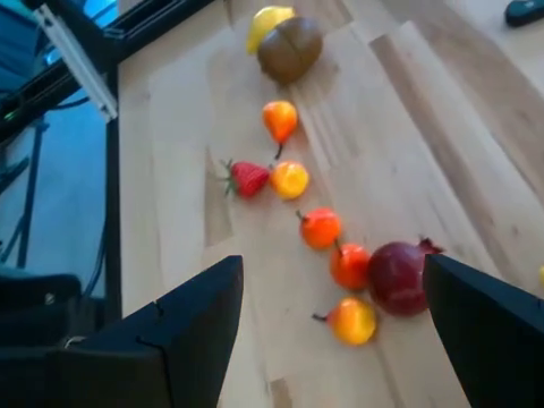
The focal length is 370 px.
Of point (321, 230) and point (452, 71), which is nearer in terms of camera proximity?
point (321, 230)

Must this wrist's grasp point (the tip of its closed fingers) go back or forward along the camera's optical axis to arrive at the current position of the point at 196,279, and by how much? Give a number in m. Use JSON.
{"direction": "back", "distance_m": 0.020}

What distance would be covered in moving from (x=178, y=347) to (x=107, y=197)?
421mm

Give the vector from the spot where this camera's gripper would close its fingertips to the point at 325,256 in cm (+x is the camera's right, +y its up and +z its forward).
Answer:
(2.2, -2.3, 18.0)

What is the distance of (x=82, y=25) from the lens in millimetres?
509

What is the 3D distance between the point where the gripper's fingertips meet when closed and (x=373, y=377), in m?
0.170

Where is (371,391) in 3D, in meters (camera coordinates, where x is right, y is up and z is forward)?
(0.066, -0.124, 0.237)

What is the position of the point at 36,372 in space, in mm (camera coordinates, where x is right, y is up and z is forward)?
(-22, -16, 36)

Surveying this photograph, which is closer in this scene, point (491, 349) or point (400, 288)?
point (491, 349)

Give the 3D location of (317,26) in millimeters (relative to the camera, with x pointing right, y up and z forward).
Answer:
(50, 192, 392)

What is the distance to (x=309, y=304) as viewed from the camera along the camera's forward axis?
0.917 ft

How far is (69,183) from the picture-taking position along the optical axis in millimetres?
2072

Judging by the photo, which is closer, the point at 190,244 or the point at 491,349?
the point at 491,349

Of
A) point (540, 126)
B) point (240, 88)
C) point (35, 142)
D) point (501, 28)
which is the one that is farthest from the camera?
point (35, 142)

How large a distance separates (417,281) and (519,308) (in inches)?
6.10

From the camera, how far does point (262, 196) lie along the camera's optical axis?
1.111 ft

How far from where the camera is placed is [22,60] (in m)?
2.740

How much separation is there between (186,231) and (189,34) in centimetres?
28.9

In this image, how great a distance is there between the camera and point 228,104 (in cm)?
41.0

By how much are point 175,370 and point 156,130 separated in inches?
16.67

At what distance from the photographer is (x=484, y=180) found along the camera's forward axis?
251 mm

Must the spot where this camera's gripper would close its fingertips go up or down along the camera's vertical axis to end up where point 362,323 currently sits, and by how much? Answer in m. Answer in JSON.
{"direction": "down", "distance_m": 0.059}

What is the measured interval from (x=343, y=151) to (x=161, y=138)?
0.231 m

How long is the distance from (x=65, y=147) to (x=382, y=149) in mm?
2345

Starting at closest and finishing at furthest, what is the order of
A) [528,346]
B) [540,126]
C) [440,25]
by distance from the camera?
1. [528,346]
2. [540,126]
3. [440,25]

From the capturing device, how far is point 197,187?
1.258 feet

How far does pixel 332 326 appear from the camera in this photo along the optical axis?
24.2 centimetres
